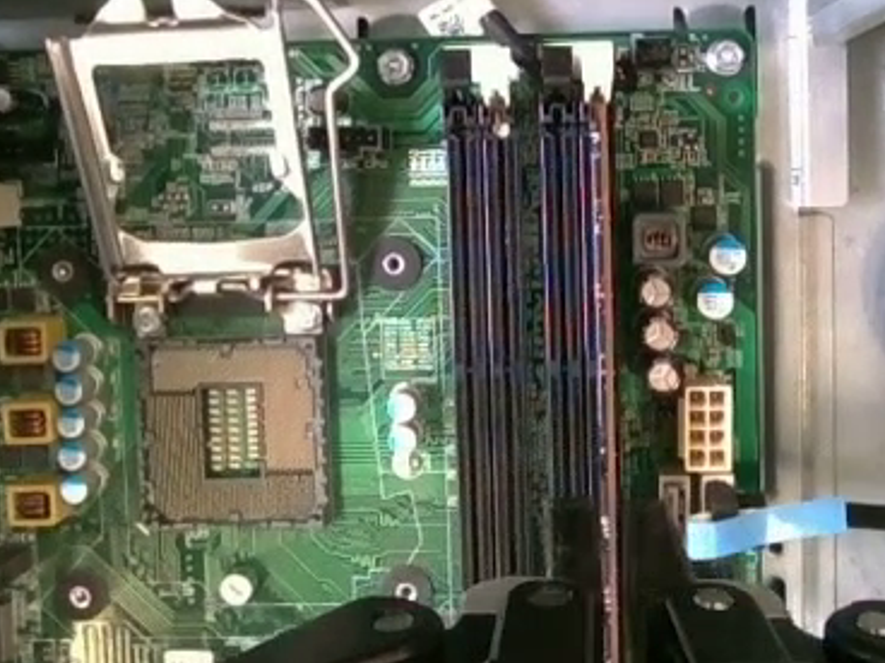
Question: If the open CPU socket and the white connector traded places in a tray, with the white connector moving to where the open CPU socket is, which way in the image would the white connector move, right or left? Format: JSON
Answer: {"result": "left"}

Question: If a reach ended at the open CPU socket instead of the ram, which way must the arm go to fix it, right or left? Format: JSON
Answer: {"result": "right"}

